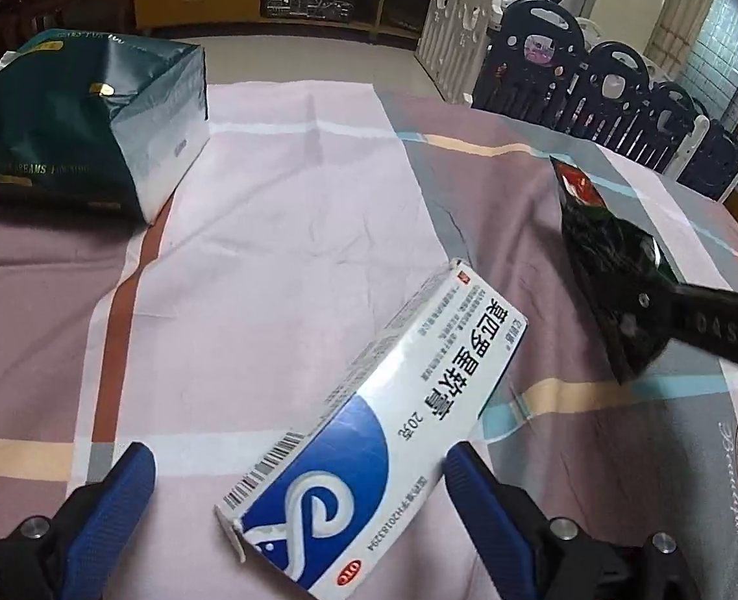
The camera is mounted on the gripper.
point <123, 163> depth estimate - 14.0 cm
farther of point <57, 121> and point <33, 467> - point <57, 121>
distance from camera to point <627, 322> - 17.6 cm
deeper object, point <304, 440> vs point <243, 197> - point <243, 197>
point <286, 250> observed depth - 17.9 cm
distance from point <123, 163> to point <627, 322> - 25.0 cm
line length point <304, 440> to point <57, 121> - 17.6 cm
